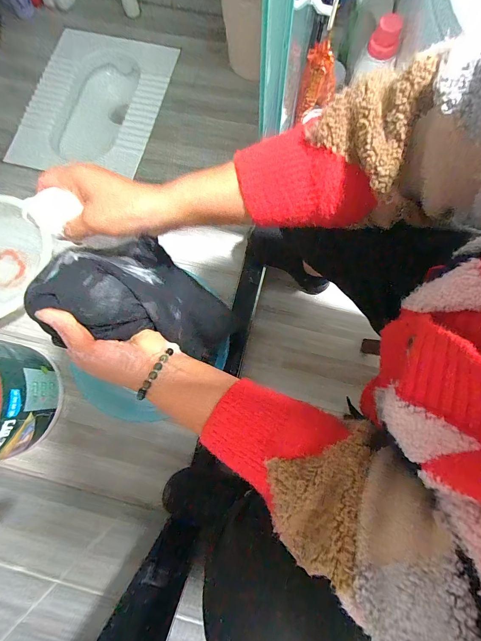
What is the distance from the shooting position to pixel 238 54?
926 millimetres

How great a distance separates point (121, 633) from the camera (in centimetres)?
38.3

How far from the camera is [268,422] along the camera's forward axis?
269 mm

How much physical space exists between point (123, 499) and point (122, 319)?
600 millimetres

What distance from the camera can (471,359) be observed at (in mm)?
155

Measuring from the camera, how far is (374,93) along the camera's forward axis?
218 millimetres

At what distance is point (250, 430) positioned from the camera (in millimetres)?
264

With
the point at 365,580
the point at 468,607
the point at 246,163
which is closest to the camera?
the point at 468,607

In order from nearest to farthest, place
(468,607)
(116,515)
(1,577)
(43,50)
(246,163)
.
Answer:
(468,607), (246,163), (1,577), (116,515), (43,50)

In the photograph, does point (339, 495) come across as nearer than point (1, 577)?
Yes

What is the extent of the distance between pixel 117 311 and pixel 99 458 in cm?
58.6

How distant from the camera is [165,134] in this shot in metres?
0.939

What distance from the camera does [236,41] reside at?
890 millimetres

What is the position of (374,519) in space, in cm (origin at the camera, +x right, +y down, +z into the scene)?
(9.5, 14.2, 20.7)

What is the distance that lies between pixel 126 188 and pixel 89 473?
71.4cm

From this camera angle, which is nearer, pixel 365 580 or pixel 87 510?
pixel 365 580

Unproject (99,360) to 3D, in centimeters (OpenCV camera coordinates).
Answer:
(-12.9, 3.7, 27.3)

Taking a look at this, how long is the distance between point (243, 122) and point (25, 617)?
1161 millimetres

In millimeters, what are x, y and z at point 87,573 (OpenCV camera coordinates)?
(-231, 384, 452)

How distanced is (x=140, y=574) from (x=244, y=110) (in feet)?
3.834

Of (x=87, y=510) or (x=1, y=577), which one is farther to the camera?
(x=87, y=510)

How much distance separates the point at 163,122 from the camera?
0.936 meters

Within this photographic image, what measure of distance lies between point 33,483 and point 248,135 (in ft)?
3.618
